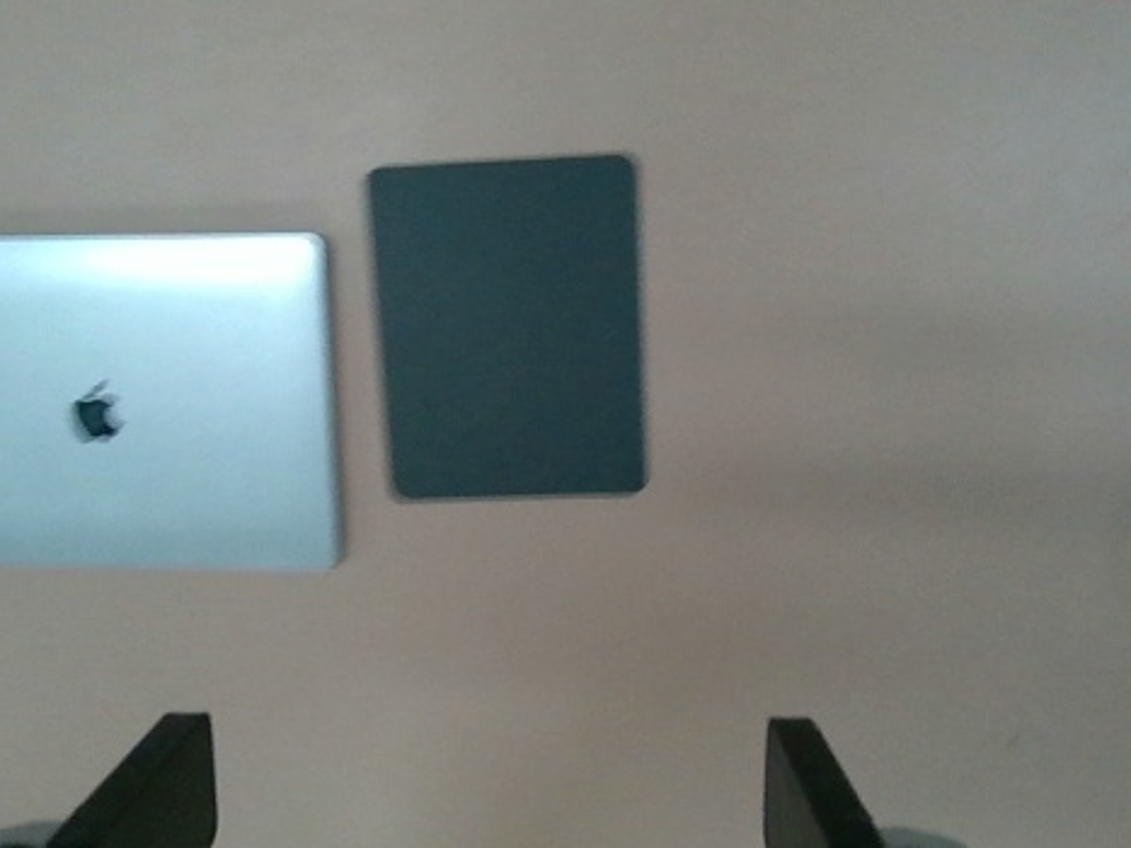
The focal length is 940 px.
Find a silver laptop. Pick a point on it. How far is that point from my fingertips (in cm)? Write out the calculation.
Where the fingertips would meet: at (488, 767), depth: about 16.4 cm
Silver laptop: at (81, 400), depth: about 59.5 cm
Ahead = object depth - fingertip depth = 59.5 - 16.4 = 43.1 cm
Right of the fingertips: about -28.7 cm
Down from the fingertips: about -7.0 cm
Total distance = sqrt(ahead^2 + right^2 + down^2) = sqrt(43.1^2 + (-28.7)^2 + (-7.0)^2) = 52.3 cm
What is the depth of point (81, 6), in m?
0.551
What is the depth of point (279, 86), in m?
0.555
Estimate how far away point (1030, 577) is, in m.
0.597
